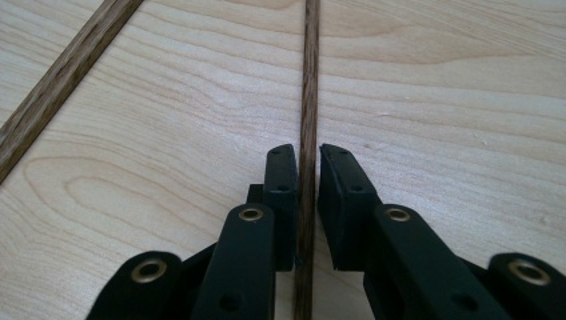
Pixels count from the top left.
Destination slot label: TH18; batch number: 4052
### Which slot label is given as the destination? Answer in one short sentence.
The destination slot label is TH18.

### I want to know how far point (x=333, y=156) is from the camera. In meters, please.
0.090

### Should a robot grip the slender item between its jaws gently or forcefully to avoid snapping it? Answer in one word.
Gently

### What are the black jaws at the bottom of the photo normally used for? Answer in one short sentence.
They are used for gripping and picking up objects.

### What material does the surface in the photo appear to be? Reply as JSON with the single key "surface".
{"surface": "light wood grain"}

